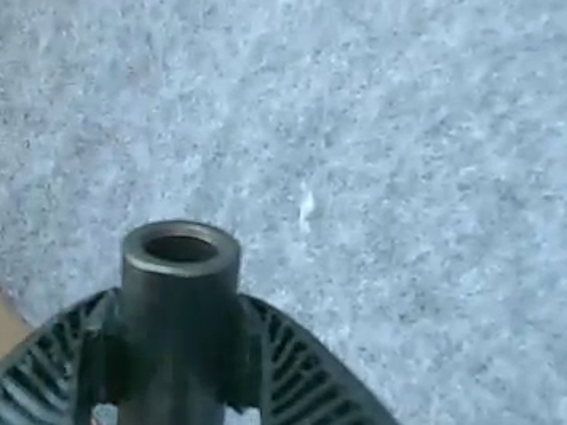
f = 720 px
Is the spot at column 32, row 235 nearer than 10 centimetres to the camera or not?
no
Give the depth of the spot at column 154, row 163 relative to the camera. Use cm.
20 centimetres
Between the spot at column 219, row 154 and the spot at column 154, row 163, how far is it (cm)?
2 centimetres
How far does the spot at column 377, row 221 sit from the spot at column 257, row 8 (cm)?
7 centimetres
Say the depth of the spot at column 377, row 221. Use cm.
18 centimetres
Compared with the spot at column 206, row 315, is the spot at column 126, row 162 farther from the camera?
yes
